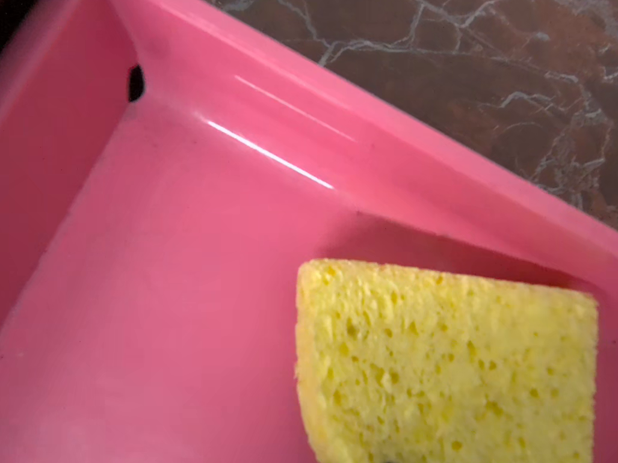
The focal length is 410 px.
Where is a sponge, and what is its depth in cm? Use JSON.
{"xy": [454, 385], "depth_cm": 9.9}
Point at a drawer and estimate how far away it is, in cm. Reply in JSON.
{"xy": [172, 261], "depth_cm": 11.8}
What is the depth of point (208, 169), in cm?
12.4
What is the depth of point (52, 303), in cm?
11.2
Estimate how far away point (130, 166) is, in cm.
11.9
